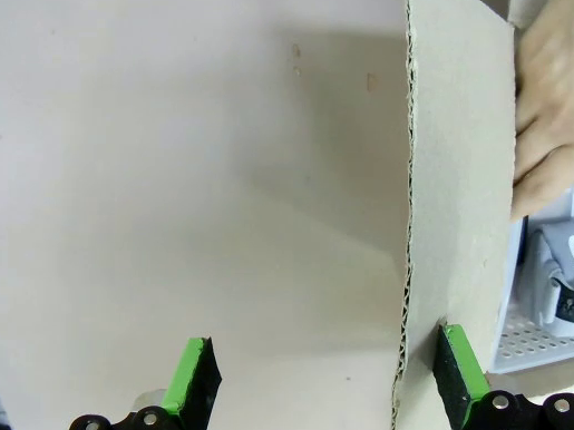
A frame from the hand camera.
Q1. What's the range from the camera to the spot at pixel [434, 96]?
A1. 11.5 centimetres

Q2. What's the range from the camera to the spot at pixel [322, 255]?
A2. 30.9 centimetres

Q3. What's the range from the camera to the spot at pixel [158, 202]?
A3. 29.4 centimetres

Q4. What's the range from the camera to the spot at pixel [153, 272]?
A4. 30.7 centimetres

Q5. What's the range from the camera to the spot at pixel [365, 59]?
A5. 27.7 centimetres

